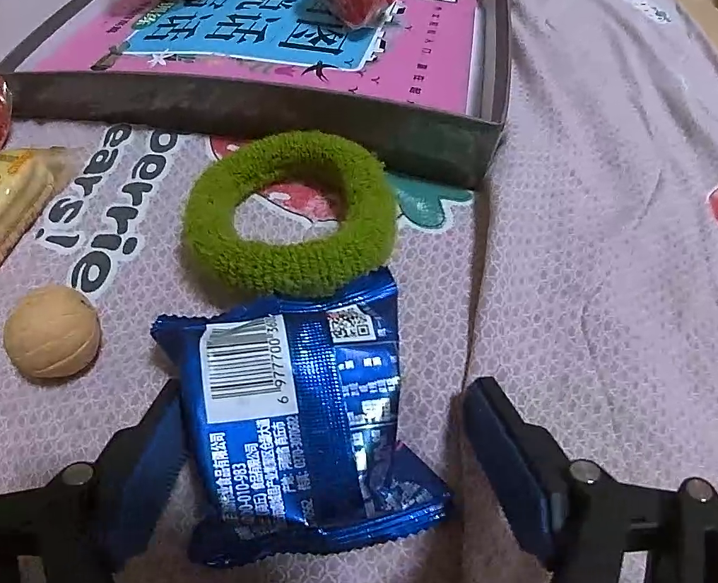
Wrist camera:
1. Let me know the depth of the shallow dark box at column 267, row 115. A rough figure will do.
17 cm
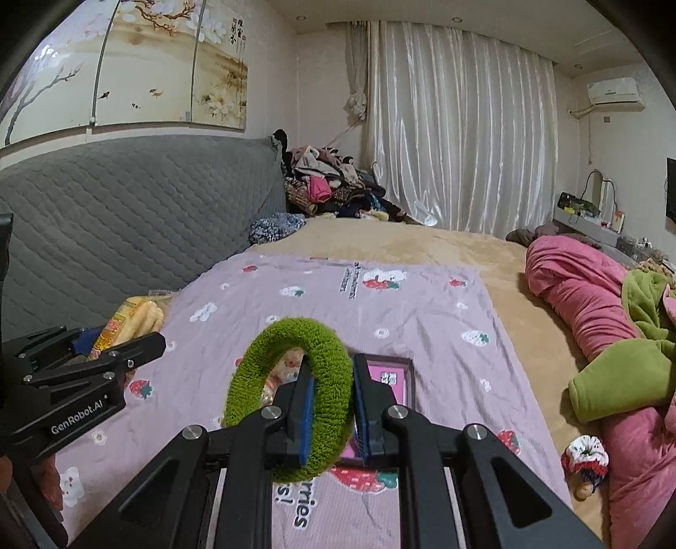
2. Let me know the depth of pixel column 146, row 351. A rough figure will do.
13 cm
